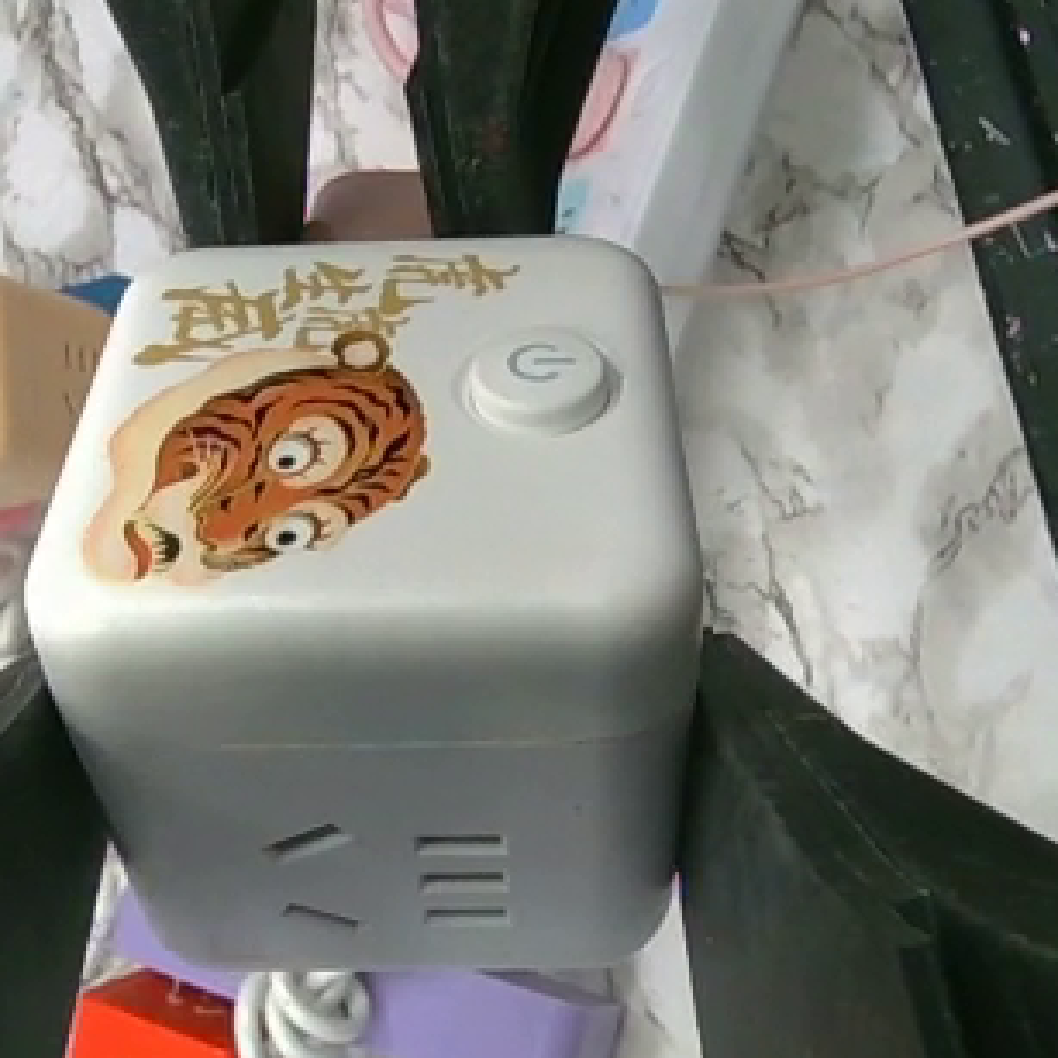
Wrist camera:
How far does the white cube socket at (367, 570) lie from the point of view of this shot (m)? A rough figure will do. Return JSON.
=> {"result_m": 0.11}
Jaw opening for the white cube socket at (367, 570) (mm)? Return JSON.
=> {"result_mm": 54}
